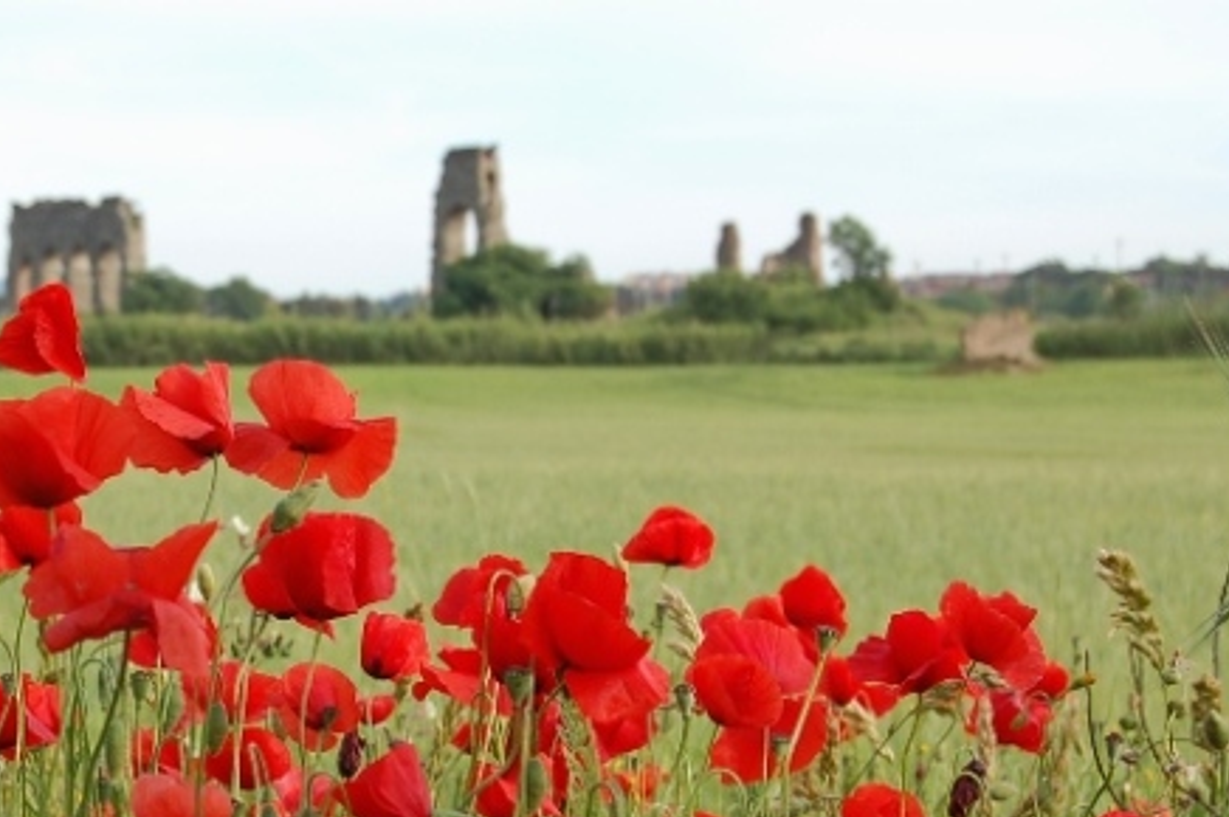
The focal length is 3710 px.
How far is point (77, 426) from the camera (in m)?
1.40
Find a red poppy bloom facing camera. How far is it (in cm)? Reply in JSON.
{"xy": [311, 432], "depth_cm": 140.3}
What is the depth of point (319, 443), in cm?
140.4
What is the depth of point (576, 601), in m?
1.39
